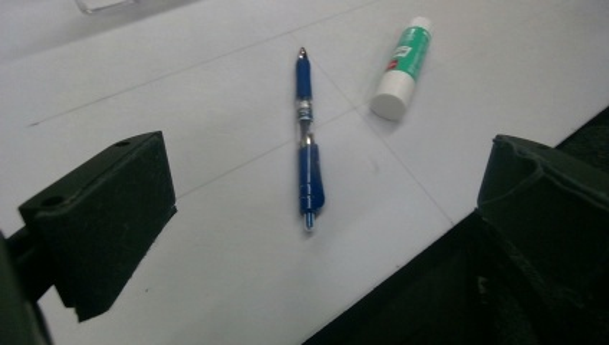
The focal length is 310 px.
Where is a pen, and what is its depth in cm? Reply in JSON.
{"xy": [309, 181], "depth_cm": 19.5}
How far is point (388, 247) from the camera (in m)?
0.191
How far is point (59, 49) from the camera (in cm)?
22.8
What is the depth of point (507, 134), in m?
0.244
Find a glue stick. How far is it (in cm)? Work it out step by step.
Position in the image: (397, 86)
Edge pixels: (391, 61), (418, 74)
Size in the image = sqrt((418 - 391)^2 + (74 - 61)^2) = 30 px
Actual size ≈ 2.2 cm
Depth = focal length * actual size / size in the image = 310 * 2.2 / 30 = 22.7 cm
